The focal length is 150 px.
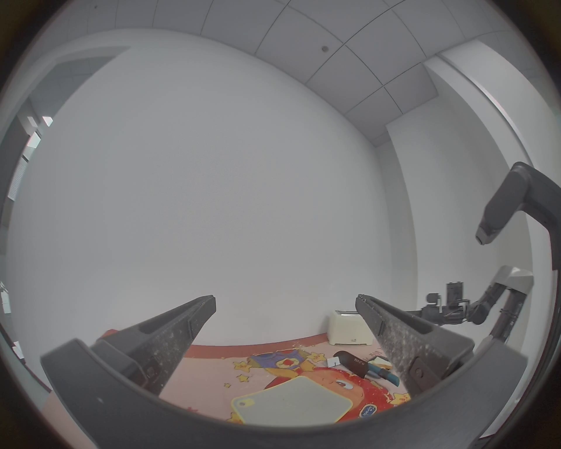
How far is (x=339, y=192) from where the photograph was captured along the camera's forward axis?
113.5cm

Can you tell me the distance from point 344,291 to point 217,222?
0.89 metres

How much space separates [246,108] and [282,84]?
70.5cm

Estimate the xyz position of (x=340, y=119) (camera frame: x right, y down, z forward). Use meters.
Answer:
(0.723, -1.296, 1.583)

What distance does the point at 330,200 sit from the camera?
1.05 meters

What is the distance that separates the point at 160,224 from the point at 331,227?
94.2 cm

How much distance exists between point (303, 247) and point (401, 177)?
5.354ft

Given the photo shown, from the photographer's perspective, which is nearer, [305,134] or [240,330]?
[240,330]

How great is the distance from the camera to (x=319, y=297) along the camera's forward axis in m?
0.81

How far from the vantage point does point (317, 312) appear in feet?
2.56

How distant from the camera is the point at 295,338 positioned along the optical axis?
2.222 feet

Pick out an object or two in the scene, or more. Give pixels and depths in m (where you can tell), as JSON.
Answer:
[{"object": "cream toaster", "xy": [350, 328], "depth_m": 0.635}, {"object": "knife", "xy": [366, 366]}]

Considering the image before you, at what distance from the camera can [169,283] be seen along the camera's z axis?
1.563ft

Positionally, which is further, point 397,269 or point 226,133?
point 397,269

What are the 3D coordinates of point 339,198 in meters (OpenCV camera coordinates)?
(0.435, -0.200, 1.112)

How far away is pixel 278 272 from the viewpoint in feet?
2.37

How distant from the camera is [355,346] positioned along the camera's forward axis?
1.936 feet

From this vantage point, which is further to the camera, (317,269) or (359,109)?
(359,109)
